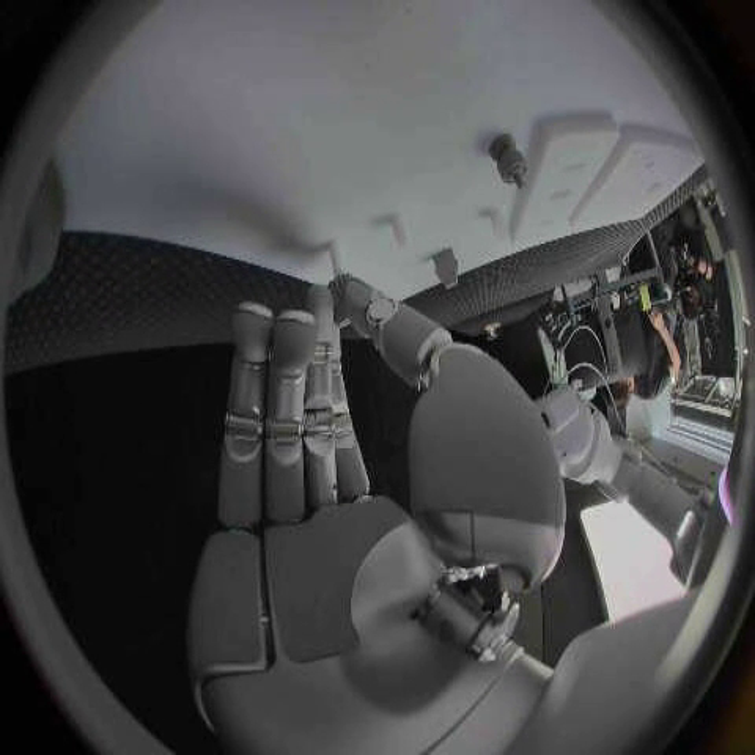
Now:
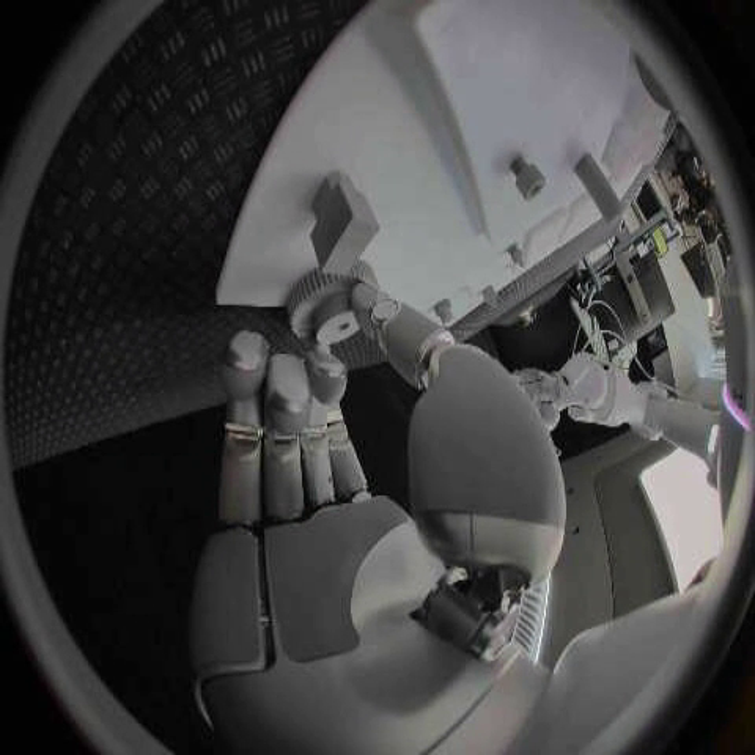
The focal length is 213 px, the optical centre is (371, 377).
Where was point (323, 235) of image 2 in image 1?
moved
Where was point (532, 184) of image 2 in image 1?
moved
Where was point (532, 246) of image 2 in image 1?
[542, 172]
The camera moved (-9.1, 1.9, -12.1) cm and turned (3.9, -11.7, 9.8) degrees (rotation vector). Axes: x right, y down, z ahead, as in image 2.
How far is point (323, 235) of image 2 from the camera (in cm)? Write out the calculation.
Match in image 1: it moved, so can't triangulate
Depth: about 6.6 cm
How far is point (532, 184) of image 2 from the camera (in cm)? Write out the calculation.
Match in image 1: it moved, so can't triangulate
Depth: about 6.1 cm
